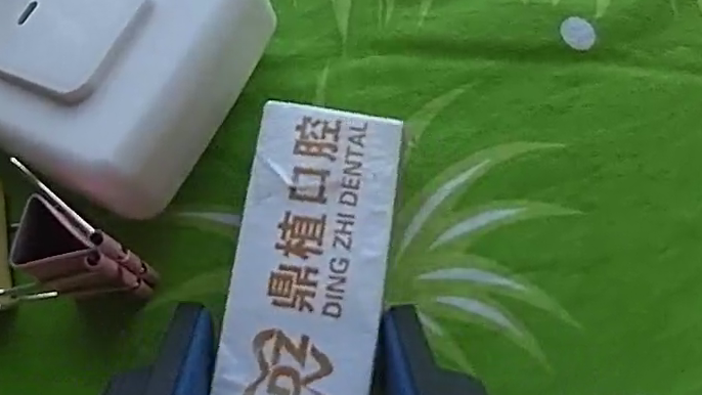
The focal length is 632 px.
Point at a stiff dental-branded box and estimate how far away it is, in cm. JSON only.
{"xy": [305, 298], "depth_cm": 11.6}
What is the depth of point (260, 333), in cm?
11.4
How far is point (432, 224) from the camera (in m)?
0.136
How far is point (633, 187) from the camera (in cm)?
13.5
